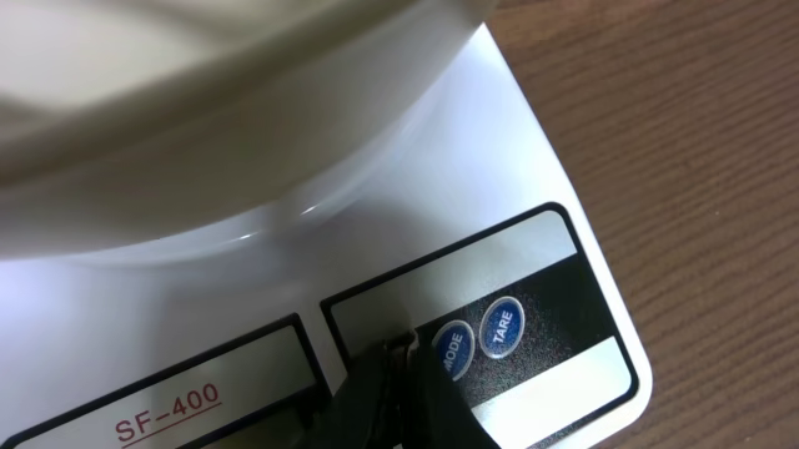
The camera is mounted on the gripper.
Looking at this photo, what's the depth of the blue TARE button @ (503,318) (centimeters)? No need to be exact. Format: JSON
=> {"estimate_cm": 10}
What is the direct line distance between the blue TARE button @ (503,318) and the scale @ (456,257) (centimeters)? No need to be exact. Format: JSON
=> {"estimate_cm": 2}
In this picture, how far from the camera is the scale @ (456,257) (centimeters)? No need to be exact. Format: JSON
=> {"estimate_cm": 10}
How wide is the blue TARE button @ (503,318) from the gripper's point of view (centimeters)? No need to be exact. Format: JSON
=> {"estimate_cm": 1}
